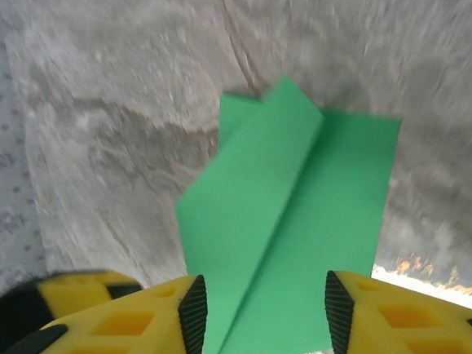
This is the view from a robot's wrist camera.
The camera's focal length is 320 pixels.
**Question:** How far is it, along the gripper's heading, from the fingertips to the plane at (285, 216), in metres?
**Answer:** 0.06

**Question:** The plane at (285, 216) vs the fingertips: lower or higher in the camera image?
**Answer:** higher

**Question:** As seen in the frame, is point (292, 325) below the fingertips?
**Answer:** yes

